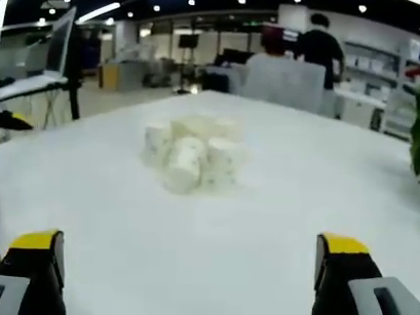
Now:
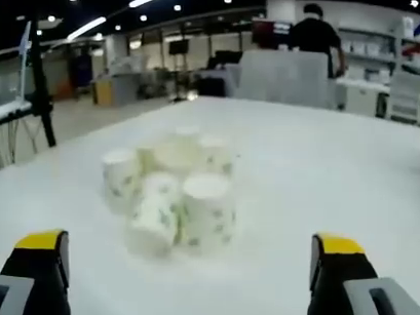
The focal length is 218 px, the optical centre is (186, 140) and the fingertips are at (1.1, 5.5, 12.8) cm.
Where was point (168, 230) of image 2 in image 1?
[196, 171]
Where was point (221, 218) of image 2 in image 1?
[232, 164]
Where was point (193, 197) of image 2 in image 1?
[216, 148]
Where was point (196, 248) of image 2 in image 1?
[212, 186]
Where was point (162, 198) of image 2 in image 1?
[192, 151]
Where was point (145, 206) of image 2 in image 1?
[180, 155]
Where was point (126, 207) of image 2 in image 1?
[159, 161]
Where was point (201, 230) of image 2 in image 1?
[217, 172]
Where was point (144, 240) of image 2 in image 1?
[180, 176]
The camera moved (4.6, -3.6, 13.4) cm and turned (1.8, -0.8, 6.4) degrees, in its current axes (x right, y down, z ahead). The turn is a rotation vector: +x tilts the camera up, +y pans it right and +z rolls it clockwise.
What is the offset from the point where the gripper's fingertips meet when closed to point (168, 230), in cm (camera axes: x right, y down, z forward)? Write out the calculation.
In image 1: (196, 171)
Lens distortion: too large to triangulate
Depth by eye ~ 21.5 cm
Right of the camera ~ -1.9 cm
Down from the camera ~ 9.5 cm
From the fingertips = (right, down, depth) - fingertips = (-1.9, 9.5, 21.5) - (1.1, 5.5, 12.8) = (-3.0, 4.0, 8.7) cm
Between the fingers? no
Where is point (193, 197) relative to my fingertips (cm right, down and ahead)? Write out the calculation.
In image 1: (216, 148)
Lens distortion: small
Corrected for the turn = (216, 148) rotated by (-1.8, 0.8, -6.4) degrees = (220, 151)
Parallax in y = 151 - 197 = -46 px
Pixels from centre = 151 - 140 = 11 px
Depth = (focal length * move down - pixels from centre * move ahead) / parallax = (218 * (-3.6) - 11 * 13.4) / (-46) = (-784.8 - 147.4) / (-46) = -932.2 / (-46) = 20.3 cm
Right of the camera ~ 0.6 cm
Down from the camera ~ 5.5 cm
From the fingertips = (right, down, depth) - fingertips = (0.6, 5.5, 20.3) - (1.1, 5.5, 12.8) = (-0.5, 0.0, 7.5) cm
Between the fingers? no
